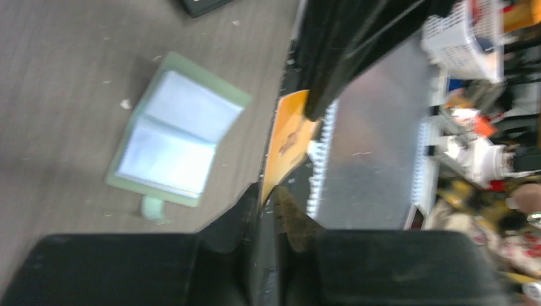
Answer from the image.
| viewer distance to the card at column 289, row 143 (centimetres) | 14.7 |
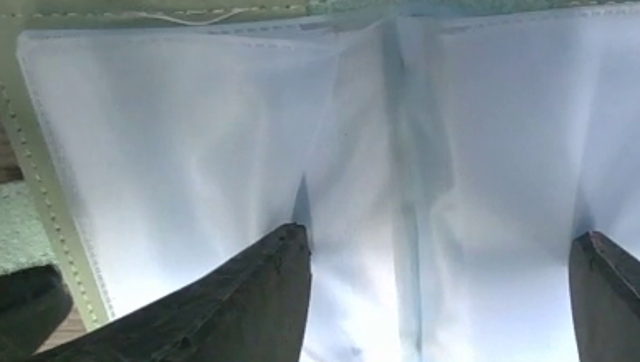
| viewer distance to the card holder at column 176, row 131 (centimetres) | 13.9 |
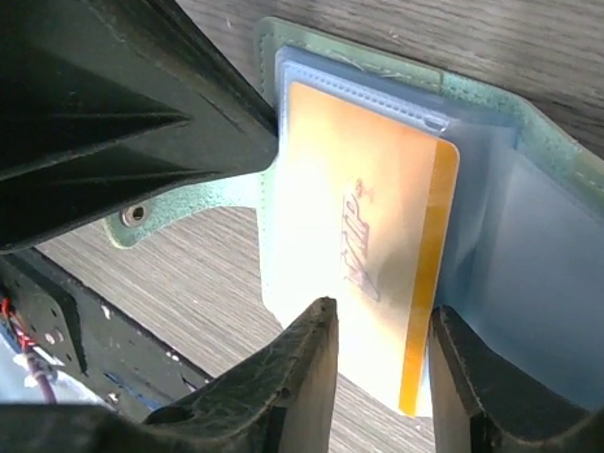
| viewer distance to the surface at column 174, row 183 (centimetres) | 15.2 |
